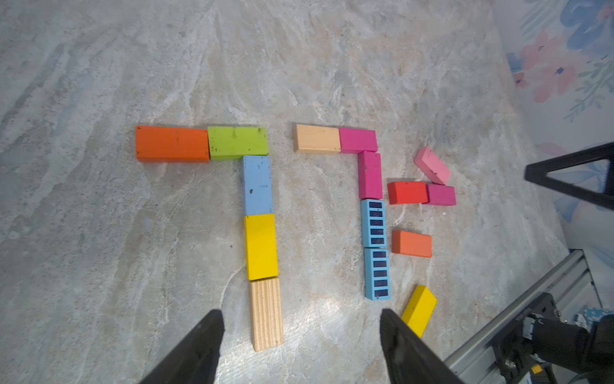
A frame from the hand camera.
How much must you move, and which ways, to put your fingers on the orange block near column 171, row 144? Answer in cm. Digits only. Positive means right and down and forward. (-12.5, -3.7, 14.1)
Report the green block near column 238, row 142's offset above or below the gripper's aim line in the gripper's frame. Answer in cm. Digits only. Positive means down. -3.2
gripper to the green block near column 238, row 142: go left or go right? left
